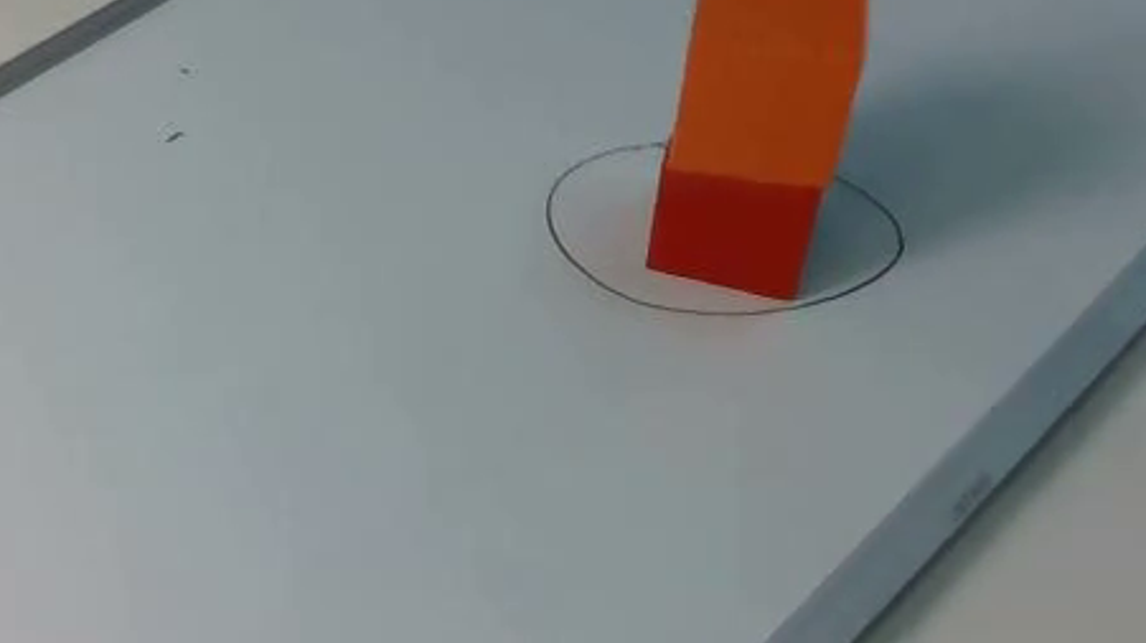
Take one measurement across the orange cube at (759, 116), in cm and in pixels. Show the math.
True span ≈ 5.1 cm
Edge pixels: (679, 99), (845, 134)
Apparent span = √((845 - 679)² + (134 - 99)²) = 170 px
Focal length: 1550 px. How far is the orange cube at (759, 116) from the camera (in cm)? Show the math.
Distance from the camera = focal length · true span / apparent span = 1550 · 5.1 / 170 = 46.5 cm
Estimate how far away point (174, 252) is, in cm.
55.7
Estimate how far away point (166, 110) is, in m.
0.612
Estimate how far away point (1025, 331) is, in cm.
51.5
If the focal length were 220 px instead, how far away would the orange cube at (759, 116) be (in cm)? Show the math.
Distance from the camera = focal length · true span / apparent span = 220 · 5.1 / 170 = 6.6 cm
